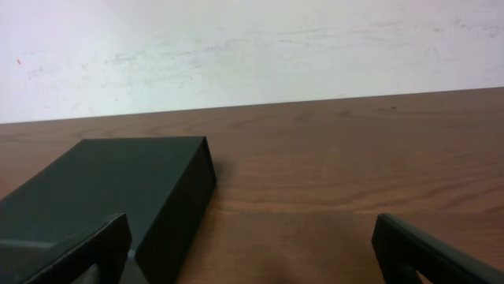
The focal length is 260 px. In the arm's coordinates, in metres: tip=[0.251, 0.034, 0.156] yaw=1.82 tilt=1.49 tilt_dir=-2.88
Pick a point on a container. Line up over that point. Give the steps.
Container: pixel (118, 193)
Spot straight below the gripper: below the picture
Gap right in the picture ≈ -0.152 m
Gap up in the picture ≈ 0.137 m
Picture right, in the arm's axes = (cos(yaw), sin(yaw)) = (cos(1.82), sin(1.82)) = (-0.247, 0.969)
Picture up, in the arm's axes = (-sin(yaw), cos(yaw)) = (-0.969, -0.247)
Move = gap right * picture right + gap up * picture up = -0.152 * (-0.247, 0.969) + 0.137 * (-0.969, -0.247) = (-0.095, -0.181) m
Target = tip + move = (0.251, 0.034) + (-0.095, -0.181) = (0.156, -0.147) m
Length of the move = sqrt((-0.095)^2 + (-0.181)^2) = 0.204 m
Lined up before moving (within 0.02 m)? 0.204 >= 0.02, so no
